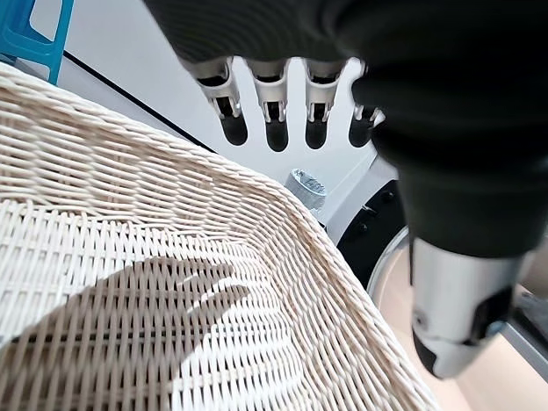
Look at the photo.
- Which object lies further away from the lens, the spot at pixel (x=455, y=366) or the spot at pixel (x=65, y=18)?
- The spot at pixel (x=65, y=18).
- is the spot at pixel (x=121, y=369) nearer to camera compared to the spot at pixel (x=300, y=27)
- No.
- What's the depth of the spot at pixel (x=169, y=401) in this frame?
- 4.7 inches.
